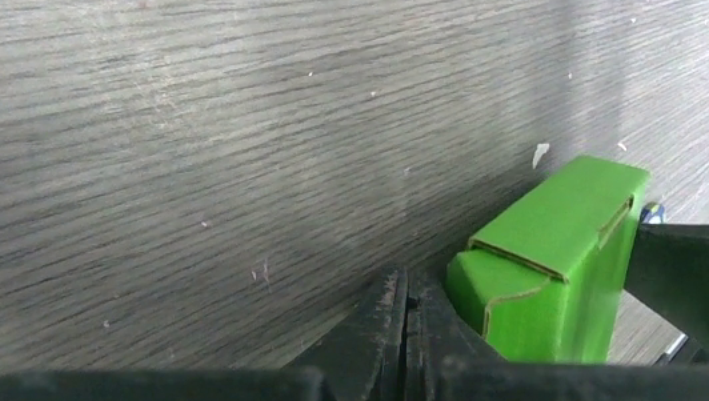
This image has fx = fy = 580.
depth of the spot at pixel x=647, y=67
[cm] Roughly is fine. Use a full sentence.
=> The distance between the lens and the spot at pixel x=647, y=67 is 22 centimeters.
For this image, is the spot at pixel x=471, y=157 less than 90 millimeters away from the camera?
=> No
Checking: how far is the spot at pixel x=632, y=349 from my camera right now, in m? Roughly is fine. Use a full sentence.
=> From the viewpoint of this photo, the spot at pixel x=632, y=349 is 0.31 meters away.
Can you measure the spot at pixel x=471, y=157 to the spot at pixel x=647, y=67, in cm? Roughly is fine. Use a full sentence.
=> A straight line from the spot at pixel x=471, y=157 to the spot at pixel x=647, y=67 would be 11 centimeters long.
